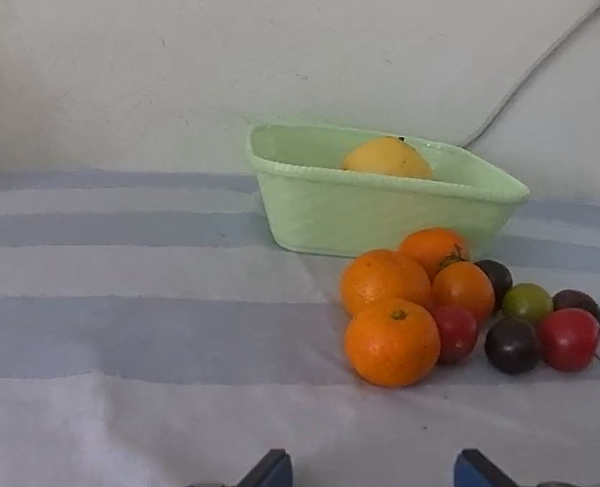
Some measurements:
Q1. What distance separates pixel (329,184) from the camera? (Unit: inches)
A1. 10.7 in, roughly.

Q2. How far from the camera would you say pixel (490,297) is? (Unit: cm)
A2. It's 23.9 cm away.

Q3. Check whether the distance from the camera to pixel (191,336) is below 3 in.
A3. no

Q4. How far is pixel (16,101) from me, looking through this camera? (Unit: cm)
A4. Depth: 40.7 cm.

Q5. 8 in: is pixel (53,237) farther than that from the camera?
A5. yes

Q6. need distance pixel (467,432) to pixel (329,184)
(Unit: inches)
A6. I'd say 5.7 in.

